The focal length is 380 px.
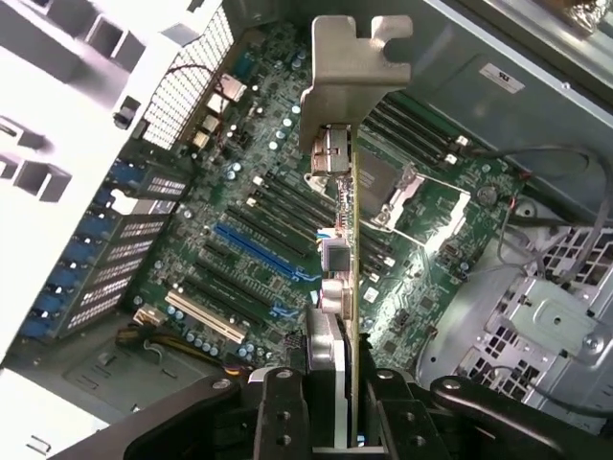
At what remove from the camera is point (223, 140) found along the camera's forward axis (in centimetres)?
36.6

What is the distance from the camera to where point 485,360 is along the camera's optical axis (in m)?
0.39

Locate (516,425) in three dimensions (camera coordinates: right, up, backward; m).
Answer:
(0.048, -0.043, -0.084)

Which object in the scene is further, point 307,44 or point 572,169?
point 307,44

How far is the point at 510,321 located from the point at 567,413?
92 millimetres

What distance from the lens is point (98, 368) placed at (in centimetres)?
27.9

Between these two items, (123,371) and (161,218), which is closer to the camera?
(123,371)

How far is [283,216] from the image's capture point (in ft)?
1.23

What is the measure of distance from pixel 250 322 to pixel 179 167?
6.44 inches

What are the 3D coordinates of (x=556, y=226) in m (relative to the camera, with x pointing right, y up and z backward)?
(0.267, 0.009, -0.397)

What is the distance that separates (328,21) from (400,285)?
31.6 centimetres

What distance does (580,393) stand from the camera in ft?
1.03

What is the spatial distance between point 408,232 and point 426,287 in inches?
2.32

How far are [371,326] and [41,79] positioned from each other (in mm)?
414

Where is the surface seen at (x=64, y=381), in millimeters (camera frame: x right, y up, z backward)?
(-160, -98, -248)

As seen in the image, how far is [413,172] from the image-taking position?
0.37m

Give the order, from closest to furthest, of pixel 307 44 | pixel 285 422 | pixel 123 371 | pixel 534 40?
pixel 285 422 → pixel 534 40 → pixel 123 371 → pixel 307 44

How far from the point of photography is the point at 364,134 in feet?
1.22

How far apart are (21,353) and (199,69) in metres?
0.24

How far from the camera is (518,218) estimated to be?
39.1 cm

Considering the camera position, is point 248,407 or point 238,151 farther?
point 238,151

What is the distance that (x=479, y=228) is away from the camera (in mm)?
380

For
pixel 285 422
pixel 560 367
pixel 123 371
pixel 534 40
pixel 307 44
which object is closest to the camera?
pixel 285 422
